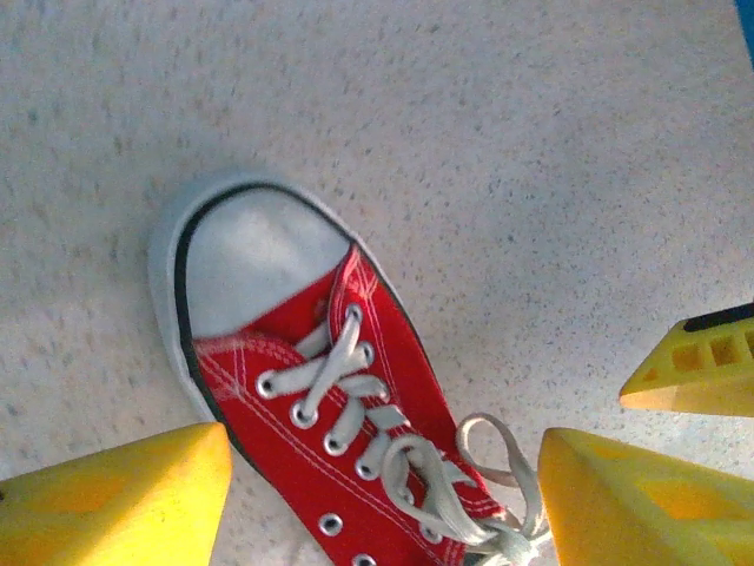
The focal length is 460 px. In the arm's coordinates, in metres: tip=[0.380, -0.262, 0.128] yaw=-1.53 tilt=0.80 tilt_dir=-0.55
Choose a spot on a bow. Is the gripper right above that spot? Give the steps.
Bow: pixel (443, 495)
Going straight down, the gripper lands at: (276, 412)
Offset right in the picture: about 0.047 m
Offset up in the picture: about -0.025 m
Picture right, in the arm's axes = (cos(yaw), sin(yaw)) = (cos(-1.53), sin(-1.53)) = (0.041, -0.999)
Picture up, in the arm's axes = (-sin(yaw), cos(yaw)) = (0.999, 0.041)
Move = offset right * picture right + offset up * picture up = 0.047 * (0.041, -0.999) + (-0.025) * (0.999, 0.041) = (-0.023, -0.048) m
New position = tip + move = (0.380, -0.262) + (-0.023, -0.048) = (0.357, -0.310) m
Distance to move = sqrt((-0.023)^2 + (-0.048)^2) = 0.053 m
Lined up (within 0.02 m)? 0.053 >= 0.02, so no
